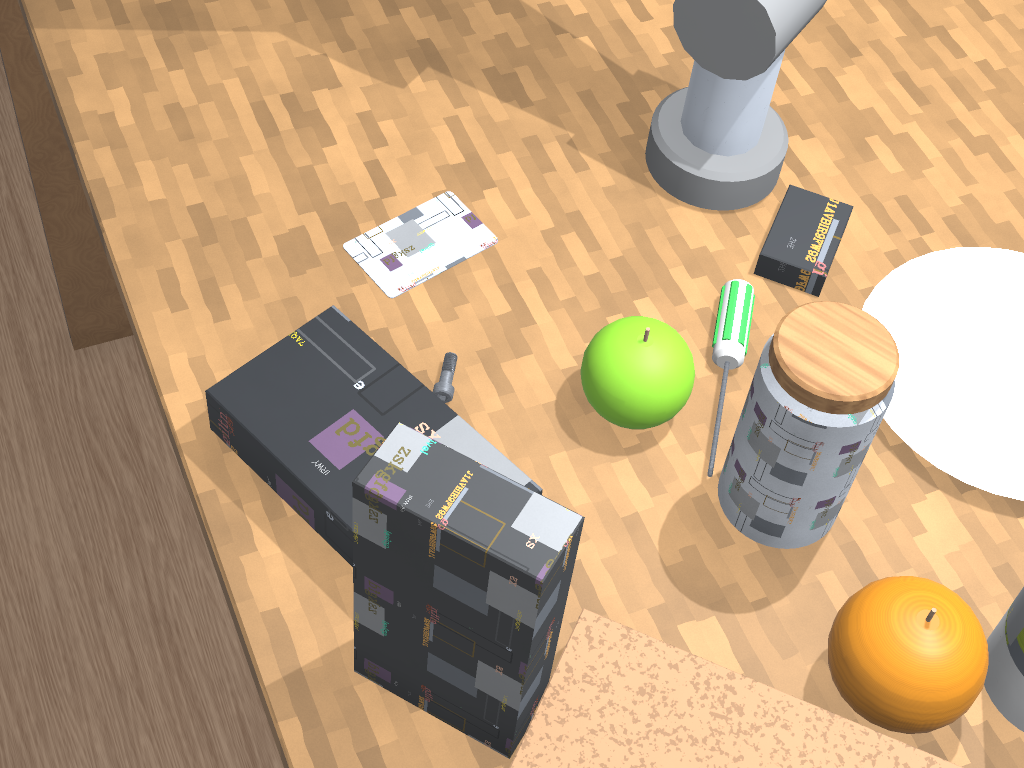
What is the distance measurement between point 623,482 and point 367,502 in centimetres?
25.6

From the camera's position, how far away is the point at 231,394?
2.797 feet

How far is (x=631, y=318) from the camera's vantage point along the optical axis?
88.6 cm

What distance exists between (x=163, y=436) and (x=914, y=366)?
38.27 inches

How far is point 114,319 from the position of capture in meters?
1.730

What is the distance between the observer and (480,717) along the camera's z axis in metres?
0.760

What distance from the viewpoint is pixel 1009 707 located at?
0.806 metres

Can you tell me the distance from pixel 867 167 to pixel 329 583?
1.583ft

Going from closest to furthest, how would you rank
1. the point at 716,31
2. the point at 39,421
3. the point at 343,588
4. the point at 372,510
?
the point at 372,510 → the point at 343,588 → the point at 716,31 → the point at 39,421

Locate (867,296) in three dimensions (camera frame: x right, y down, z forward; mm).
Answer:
(227, -56, 984)

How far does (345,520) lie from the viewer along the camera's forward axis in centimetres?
81.0

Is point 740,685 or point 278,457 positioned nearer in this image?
point 740,685

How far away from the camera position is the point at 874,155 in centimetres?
106.2

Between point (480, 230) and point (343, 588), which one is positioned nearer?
point (343, 588)

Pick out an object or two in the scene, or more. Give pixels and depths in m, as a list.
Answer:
- box (458, 586): 0.673 m
- bolt (446, 378): 0.906 m

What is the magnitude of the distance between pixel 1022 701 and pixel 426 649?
0.312 m

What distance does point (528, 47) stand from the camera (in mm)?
1101

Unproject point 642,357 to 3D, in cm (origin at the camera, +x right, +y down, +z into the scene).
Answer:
(7.3, -1.5, 86.4)
